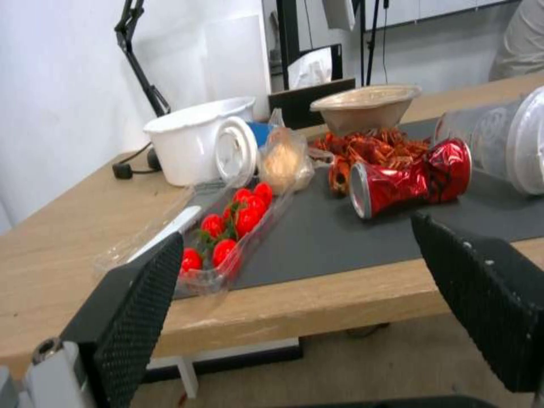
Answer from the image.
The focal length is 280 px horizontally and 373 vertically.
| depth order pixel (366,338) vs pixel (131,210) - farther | Pixel (366,338). |
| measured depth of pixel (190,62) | 30.0 in. |
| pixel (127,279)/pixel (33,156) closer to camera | Pixel (127,279). |
